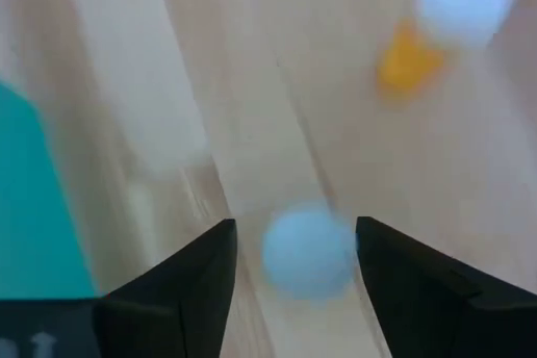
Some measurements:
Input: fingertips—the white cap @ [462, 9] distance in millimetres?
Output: 83mm
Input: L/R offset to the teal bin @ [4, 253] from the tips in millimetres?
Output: left by 140mm
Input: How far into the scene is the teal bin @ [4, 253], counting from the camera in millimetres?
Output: 167mm
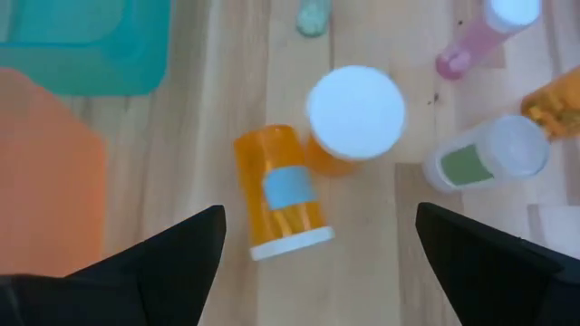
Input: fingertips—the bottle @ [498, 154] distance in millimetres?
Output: 96mm
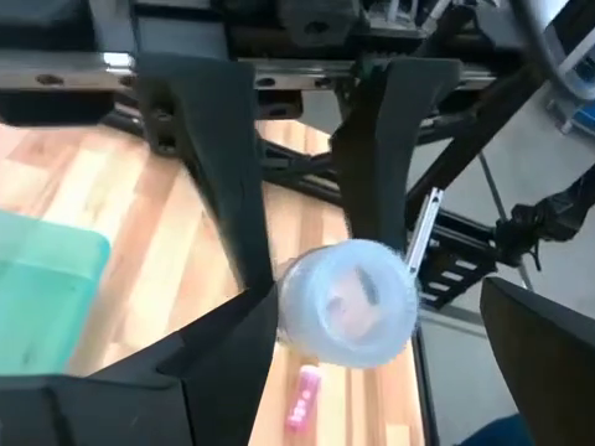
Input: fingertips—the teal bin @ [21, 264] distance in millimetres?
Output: 433mm
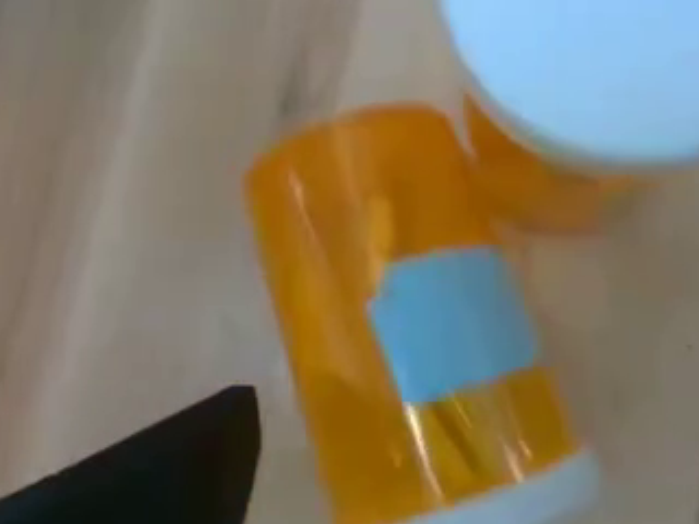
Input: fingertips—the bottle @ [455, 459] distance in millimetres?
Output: 13mm
